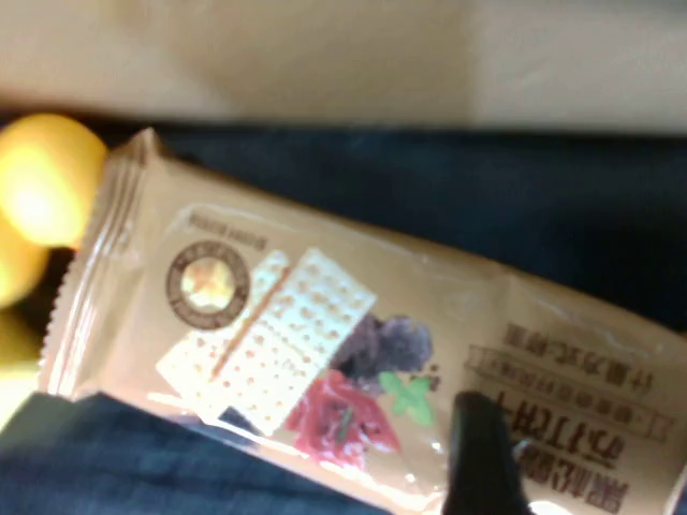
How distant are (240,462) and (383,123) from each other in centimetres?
8.7

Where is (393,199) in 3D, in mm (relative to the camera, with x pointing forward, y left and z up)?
(156, -12, 18)

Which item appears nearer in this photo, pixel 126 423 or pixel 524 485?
pixel 524 485

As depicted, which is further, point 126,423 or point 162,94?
point 126,423

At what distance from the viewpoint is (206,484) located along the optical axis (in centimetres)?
15.8

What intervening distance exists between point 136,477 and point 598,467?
0.108 meters

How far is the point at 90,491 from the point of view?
16.3cm

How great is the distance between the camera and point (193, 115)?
0.152 m

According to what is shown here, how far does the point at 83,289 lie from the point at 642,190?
4.75 inches

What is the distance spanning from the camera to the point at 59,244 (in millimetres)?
145

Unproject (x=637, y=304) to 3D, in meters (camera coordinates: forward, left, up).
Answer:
(0.147, -0.066, -0.007)

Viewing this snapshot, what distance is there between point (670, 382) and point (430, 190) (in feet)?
0.220

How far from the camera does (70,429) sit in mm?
164

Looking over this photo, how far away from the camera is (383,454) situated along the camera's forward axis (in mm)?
117

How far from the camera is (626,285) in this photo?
0.148 metres

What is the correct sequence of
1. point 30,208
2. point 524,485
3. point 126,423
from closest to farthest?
point 524,485 < point 30,208 < point 126,423

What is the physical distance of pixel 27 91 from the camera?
0.469 ft
